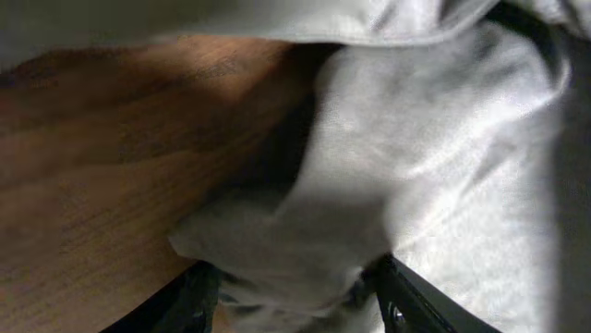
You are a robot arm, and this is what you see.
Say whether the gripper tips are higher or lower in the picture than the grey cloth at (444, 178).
lower
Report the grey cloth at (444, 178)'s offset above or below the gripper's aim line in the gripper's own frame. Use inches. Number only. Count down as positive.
-1.1
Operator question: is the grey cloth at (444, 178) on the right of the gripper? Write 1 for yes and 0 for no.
1
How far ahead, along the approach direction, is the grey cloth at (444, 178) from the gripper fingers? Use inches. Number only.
0.5
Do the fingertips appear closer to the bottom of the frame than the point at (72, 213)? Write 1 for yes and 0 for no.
1
